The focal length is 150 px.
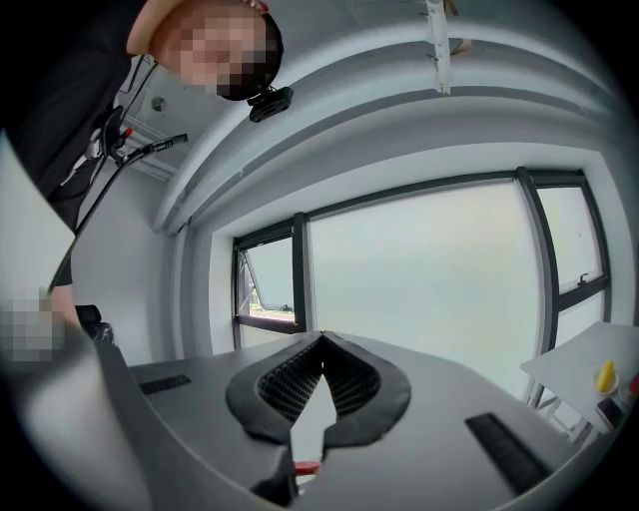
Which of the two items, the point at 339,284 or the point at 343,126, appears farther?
the point at 339,284

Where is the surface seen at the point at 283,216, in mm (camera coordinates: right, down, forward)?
(-315, -313, 1164)

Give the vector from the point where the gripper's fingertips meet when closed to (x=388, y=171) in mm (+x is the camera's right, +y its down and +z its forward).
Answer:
(358, -497, 592)

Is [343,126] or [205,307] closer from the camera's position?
[343,126]

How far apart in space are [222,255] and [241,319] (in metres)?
0.684

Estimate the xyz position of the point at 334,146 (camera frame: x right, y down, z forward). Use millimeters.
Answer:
(72, -632, 761)

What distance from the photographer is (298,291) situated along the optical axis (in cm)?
104.7

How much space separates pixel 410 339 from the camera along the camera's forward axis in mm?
755

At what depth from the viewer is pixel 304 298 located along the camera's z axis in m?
1.017

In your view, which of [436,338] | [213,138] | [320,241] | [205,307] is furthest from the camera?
[205,307]

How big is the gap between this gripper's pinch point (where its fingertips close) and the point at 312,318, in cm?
100.6

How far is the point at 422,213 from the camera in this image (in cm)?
82.2

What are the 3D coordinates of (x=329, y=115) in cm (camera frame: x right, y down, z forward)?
(3.5, -65.3, 55.3)

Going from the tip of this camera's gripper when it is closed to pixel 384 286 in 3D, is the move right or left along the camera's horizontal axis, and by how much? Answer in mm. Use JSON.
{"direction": "right", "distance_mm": 391}

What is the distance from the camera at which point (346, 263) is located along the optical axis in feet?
3.318

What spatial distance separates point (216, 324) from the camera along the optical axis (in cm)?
121.5

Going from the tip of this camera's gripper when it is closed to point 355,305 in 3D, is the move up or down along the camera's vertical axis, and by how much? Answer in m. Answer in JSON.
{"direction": "down", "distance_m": 0.279}

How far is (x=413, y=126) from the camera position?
560 mm

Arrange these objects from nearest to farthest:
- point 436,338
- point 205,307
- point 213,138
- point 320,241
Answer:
point 213,138, point 436,338, point 320,241, point 205,307

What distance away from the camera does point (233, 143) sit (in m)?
0.692

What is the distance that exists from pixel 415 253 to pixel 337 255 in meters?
0.506

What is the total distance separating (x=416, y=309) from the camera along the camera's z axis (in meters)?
0.770

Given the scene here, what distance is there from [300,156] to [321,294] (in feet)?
3.120

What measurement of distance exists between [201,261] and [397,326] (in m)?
1.916

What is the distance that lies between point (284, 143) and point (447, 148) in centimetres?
88.6

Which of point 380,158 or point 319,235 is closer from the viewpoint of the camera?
point 380,158

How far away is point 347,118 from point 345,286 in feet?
3.272
